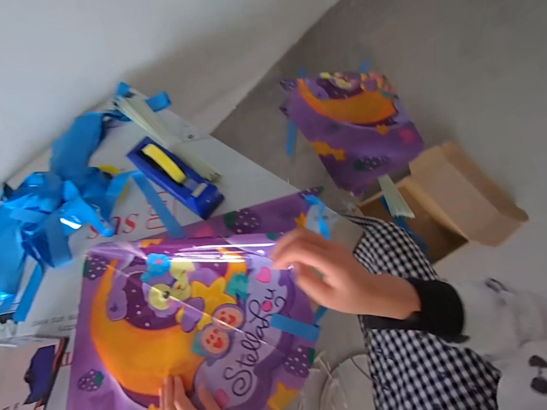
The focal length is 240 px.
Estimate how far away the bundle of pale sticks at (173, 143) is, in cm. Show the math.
Endpoints: (124, 97), (221, 177)
Actual size ≈ 32.9 cm
Apparent size = sqrt((221 - 124)^2 + (177 - 97)^2) = 126 px
Depth = focal length * actual size / apparent size = 240 * 32.9 / 126 = 62.7 cm
